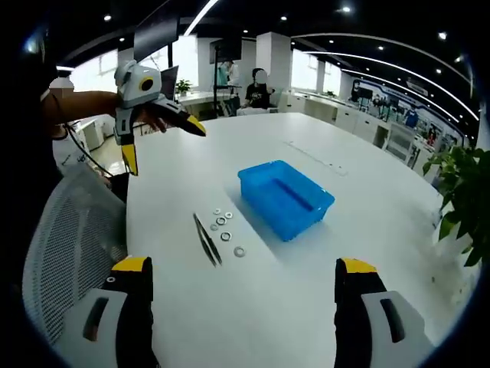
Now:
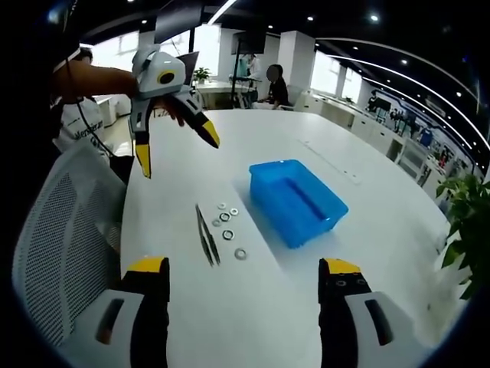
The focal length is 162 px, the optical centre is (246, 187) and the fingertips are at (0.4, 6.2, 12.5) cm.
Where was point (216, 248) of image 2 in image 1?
[217, 250]
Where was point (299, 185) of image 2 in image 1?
[287, 184]
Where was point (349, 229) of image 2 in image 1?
[339, 218]
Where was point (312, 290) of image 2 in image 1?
[310, 278]
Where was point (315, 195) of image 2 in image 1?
[302, 191]
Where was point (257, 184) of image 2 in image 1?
[247, 187]
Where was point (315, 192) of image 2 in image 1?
[302, 187]
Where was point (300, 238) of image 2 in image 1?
[292, 231]
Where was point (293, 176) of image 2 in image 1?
[280, 176]
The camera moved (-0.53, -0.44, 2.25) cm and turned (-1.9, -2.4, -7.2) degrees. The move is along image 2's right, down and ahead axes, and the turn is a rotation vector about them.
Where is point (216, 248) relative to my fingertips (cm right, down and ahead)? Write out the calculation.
Match in image 1: (217, 250)
Lens distortion: small
Without the rotation = (217, 250) rotated by (1.9, 2.4, 7.2) degrees = (217, 240)
Shift in y = 240 - 248 = -8 px, too small to triangulate
Depth ≈ 22.3 cm
Right of the camera ≈ -4.4 cm
Down from the camera ≈ 9.0 cm
Offset = (right, down, depth) - fingertips = (-4.4, 9.0, 22.3) - (0.4, 6.2, 12.5) = (-4.8, 2.8, 9.8) cm
Is that point where the fingertips would close? no
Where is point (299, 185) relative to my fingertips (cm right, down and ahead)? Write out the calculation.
Match in image 1: (287, 184)
Lens distortion: small
Without the rotation = (287, 184) rotated by (1.9, 2.4, 7.2) degrees = (295, 184)
Shift in x = 295 - 299 = -4 px, too small to triangulate
Depth ≈ 34.3 cm
Right of the camera ≈ 11.6 cm
Down from the camera ≈ -0.3 cm
Offset = (right, down, depth) - fingertips = (11.6, -0.3, 34.3) - (0.4, 6.2, 12.5) = (11.2, -6.5, 21.8) cm
Is that point where the fingertips would close? no
